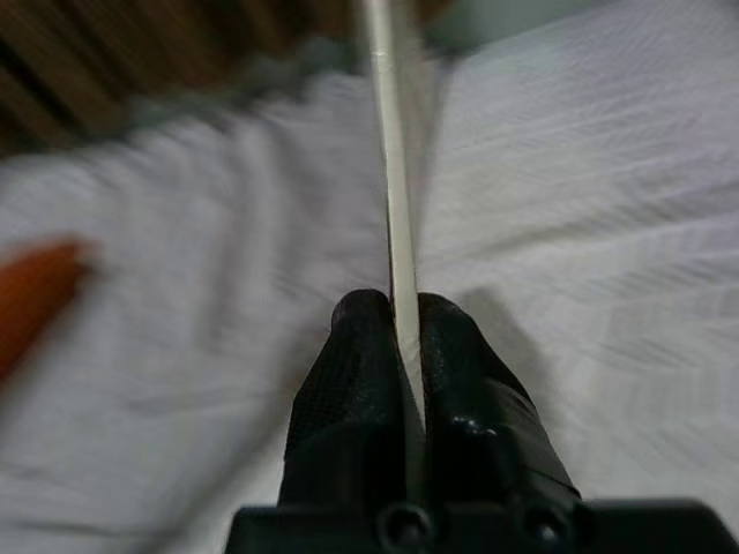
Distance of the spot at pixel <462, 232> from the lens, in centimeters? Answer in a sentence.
Measured from the camera, the spot at pixel <462, 232> is 50.6 cm away.
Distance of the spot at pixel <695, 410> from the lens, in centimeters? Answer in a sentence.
Measured from the camera, the spot at pixel <695, 410> is 29.5 cm away.
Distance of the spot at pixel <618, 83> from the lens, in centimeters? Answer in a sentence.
Measured from the camera, the spot at pixel <618, 83> is 57.6 cm away.
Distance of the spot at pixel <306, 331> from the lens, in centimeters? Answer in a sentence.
Measured from the camera, the spot at pixel <306, 331> is 40.3 cm away.
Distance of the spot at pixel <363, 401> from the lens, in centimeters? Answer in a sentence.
Measured from the camera, the spot at pixel <363, 401> is 6.8 cm away.
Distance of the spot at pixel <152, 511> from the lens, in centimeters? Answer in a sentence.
Measured from the camera, the spot at pixel <152, 511> is 35.2 cm away.
